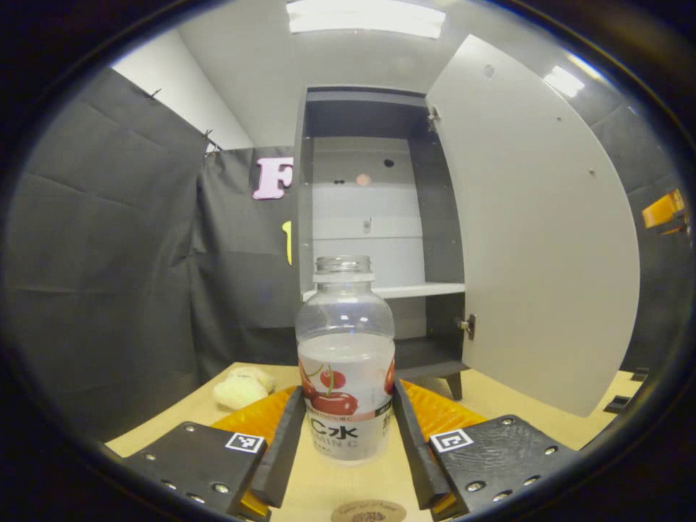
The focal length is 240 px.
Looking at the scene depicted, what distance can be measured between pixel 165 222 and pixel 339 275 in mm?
1178

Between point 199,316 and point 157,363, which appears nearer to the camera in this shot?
point 157,363

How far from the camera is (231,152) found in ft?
4.156

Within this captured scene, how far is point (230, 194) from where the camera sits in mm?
1185

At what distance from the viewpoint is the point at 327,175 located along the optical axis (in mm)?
775

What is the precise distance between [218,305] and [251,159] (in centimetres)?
105.2

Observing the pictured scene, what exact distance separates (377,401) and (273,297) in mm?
1043

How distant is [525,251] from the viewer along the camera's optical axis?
282 mm

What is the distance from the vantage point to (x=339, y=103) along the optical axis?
562mm

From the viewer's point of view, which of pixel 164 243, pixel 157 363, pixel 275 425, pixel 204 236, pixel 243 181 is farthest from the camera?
pixel 243 181

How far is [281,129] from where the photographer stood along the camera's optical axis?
8.472 ft

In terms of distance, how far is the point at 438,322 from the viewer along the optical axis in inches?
23.80

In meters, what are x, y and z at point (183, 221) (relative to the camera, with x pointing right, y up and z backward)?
(-0.880, 0.244, -1.001)

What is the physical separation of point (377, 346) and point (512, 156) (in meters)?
0.395

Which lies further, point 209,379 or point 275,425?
point 209,379

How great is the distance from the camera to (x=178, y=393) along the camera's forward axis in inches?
26.63

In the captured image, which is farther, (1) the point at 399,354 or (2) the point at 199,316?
(2) the point at 199,316

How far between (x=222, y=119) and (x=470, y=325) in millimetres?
2956

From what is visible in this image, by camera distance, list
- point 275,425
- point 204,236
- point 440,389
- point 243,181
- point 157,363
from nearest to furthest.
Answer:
point 275,425, point 440,389, point 157,363, point 204,236, point 243,181

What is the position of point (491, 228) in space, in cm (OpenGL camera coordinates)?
(26.9, 7.0, -37.1)

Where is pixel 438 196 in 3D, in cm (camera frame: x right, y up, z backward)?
(26.0, 21.0, -60.3)

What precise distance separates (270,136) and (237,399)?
3409 mm

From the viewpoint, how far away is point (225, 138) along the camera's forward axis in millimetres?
1991
